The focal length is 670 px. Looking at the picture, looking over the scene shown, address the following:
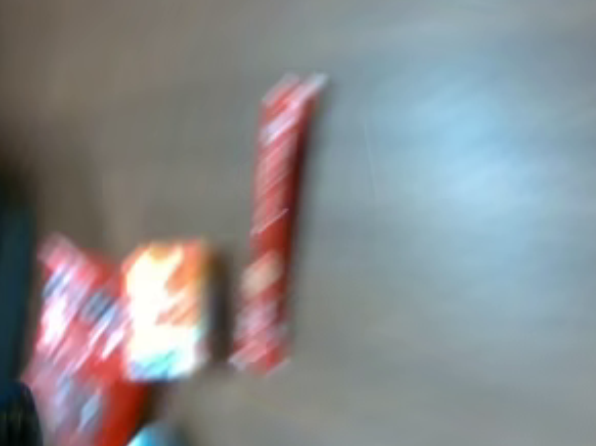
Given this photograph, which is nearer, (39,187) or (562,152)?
(562,152)

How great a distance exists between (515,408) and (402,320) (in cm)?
6.6

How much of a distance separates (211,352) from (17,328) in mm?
317

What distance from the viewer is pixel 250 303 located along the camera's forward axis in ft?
1.256

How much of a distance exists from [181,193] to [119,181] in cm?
9.1

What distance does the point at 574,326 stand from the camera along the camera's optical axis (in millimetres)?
245

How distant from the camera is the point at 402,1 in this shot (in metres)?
0.313

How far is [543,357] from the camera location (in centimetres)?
25.4

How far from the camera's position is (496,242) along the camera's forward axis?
0.889 feet

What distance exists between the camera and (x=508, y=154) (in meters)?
0.267

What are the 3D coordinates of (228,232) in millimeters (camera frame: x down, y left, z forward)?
(5, 41, 415)

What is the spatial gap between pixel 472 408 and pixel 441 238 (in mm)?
73

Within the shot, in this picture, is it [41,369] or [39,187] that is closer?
[41,369]

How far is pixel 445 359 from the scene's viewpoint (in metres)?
0.290

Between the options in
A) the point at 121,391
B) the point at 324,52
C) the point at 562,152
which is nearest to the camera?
the point at 562,152

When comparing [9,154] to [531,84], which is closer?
[531,84]

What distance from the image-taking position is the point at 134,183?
0.509 m

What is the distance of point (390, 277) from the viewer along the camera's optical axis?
0.315 meters

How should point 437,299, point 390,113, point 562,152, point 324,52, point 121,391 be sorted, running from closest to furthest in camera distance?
point 562,152 → point 437,299 → point 390,113 → point 324,52 → point 121,391

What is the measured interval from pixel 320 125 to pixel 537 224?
138 mm

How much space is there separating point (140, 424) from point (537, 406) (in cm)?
30.5

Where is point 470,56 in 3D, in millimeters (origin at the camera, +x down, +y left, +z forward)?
(-73, -76, 282)

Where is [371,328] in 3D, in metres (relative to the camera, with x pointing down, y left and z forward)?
(0.050, -0.036, 0.324)
